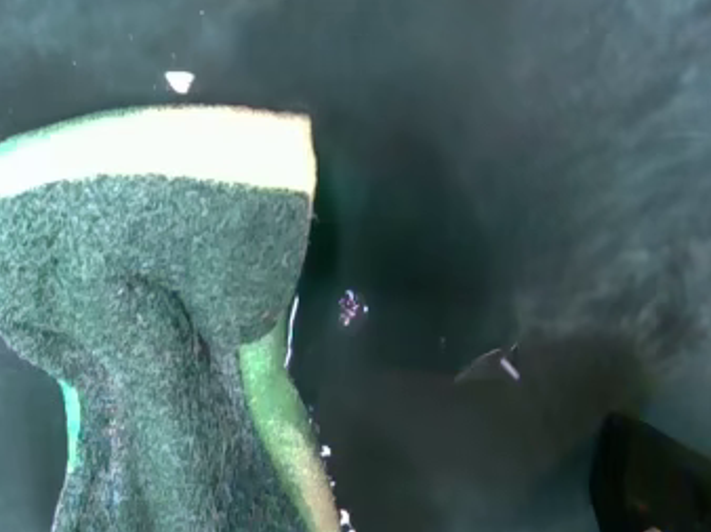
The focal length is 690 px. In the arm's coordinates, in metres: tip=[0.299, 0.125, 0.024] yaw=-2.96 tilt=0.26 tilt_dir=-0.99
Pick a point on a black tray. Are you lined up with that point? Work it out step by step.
Black tray: pixel (632, 83)
Where the gripper would land: (254, 419)
Error right in the picture ~ 0.059 m
Error up in the picture ~ 0.051 m
Picture right, in the arm's axes = (cos(yaw), sin(yaw)) = (cos(-2.96), sin(-2.96)) = (-0.984, -0.181)
Picture up, in the arm's axes = (-sin(yaw), cos(yaw)) = (0.181, -0.984)
Move = error right * picture right + error up * picture up = 0.059 * (-0.984, -0.181) + 0.051 * (0.181, -0.984) = (-0.049, -0.061) m
Goal = tip + move = (0.299, 0.125) + (-0.049, -0.061) = (0.250, 0.064) m
Distance to move = sqrt((-0.049)**2 + (-0.061)**2) = 0.078 m
Lined up (within 0.02 m)? 0.078 >= 0.02, so no
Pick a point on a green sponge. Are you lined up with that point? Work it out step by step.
Green sponge: pixel (148, 316)
Where the gripper would land: (254, 419)
Error right in the picture ~ -0.015 m
Error up in the picture ~ 0.017 m
Picture right, in the arm's axes = (cos(yaw), sin(yaw)) = (cos(-2.96), sin(-2.96)) = (-0.984, -0.181)
Picture up, in the arm's axes = (-sin(yaw), cos(yaw)) = (0.181, -0.984)
Move = error right * picture right + error up * picture up = -0.015 * (-0.984, -0.181) + 0.017 * (0.181, -0.984) = (0.018, -0.014) m
Goal = tip + move = (0.299, 0.125) + (0.018, -0.014) = (0.317, 0.111) m
Distance to move = sqrt(0.018**2 + (-0.014)**2) = 0.023 m
Lined up (within 0.02 m)? 0.023 >= 0.02, so no
